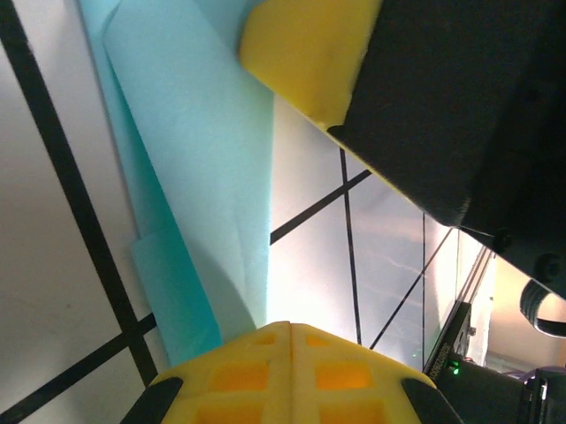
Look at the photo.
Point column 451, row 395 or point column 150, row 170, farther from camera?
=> point column 451, row 395
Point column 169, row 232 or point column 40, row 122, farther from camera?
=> point column 169, row 232
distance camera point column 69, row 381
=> 0.071 meters
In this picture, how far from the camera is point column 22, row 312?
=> 0.063 meters
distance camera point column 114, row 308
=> 0.076 meters
